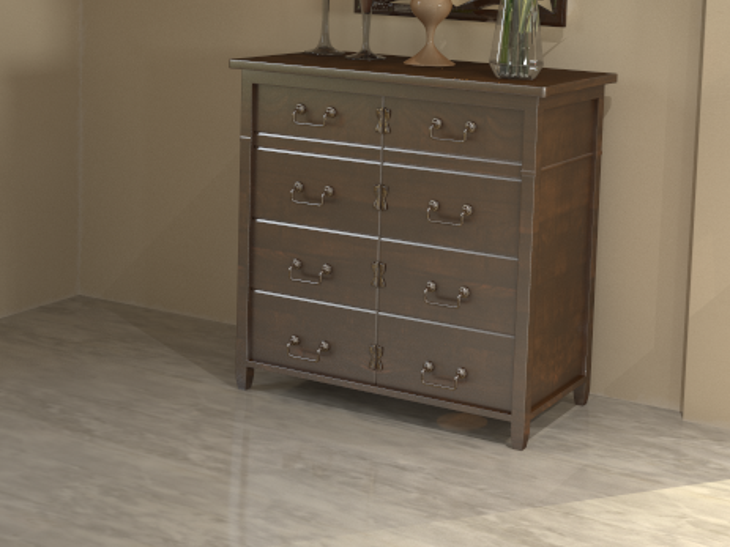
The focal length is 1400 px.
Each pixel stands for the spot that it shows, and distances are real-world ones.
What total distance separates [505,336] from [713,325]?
0.52m

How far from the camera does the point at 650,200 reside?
3.33m

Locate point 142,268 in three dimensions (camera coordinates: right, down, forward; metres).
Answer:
(-0.65, -0.02, 4.20)

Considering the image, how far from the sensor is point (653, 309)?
11.1 ft

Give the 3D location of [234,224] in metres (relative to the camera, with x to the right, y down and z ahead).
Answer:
(-0.37, -0.14, 3.99)

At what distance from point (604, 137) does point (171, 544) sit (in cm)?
142

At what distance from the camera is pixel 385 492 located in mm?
2899

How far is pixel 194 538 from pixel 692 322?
4.20 ft

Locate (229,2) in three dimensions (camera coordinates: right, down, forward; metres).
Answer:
(-0.38, -0.75, 3.86)

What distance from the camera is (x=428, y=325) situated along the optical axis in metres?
3.20

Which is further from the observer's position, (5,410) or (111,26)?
(111,26)

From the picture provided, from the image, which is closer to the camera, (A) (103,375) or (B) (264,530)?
(B) (264,530)

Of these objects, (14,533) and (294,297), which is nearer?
(14,533)

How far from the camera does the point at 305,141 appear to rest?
3.28 m

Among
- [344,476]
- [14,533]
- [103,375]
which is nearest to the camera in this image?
[14,533]

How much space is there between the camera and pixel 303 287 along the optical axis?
3.36 m

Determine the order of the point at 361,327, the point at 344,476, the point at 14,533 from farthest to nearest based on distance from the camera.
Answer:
the point at 361,327 > the point at 344,476 > the point at 14,533

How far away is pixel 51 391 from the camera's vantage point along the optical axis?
3472 millimetres

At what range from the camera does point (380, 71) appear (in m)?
3.12

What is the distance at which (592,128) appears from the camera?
128 inches

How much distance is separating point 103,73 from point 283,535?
1899 millimetres

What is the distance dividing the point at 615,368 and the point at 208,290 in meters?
1.24

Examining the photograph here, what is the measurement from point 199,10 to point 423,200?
3.72 ft
